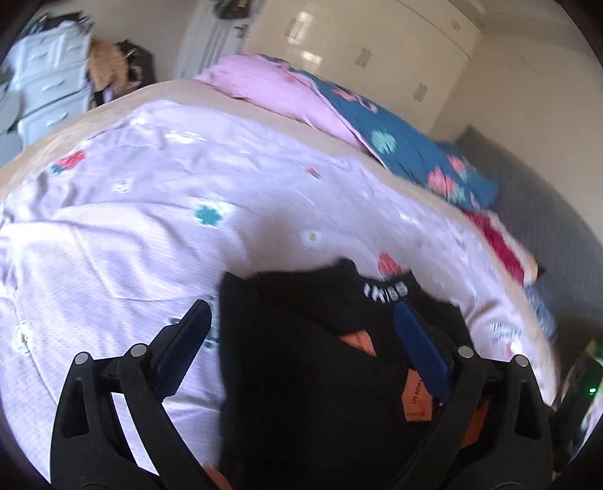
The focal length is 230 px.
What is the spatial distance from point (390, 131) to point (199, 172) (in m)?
0.89

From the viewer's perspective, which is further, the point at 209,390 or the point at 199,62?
the point at 199,62

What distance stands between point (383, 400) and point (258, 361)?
5.28 inches

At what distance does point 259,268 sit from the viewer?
269 mm

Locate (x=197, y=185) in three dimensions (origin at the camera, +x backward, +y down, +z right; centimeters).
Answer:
(-31.8, -8.2, -15.6)

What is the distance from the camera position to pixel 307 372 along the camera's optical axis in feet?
0.60

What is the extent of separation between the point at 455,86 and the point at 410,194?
100.64 inches

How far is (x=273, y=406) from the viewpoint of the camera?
148 millimetres

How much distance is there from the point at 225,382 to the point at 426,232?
57.5cm

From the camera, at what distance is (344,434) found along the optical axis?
14.5cm

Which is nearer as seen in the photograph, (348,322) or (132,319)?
(132,319)

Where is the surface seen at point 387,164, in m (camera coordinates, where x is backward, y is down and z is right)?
(-0.940, -0.333, 0.380)

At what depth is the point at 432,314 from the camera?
0.32 metres

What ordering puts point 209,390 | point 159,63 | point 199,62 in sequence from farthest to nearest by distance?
1. point 199,62
2. point 159,63
3. point 209,390

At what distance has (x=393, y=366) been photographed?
0.716ft

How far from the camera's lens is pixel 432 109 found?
2.20 metres

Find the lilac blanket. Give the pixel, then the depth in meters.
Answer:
(132, 225), 0.213 meters

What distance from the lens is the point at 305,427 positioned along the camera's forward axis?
142 mm
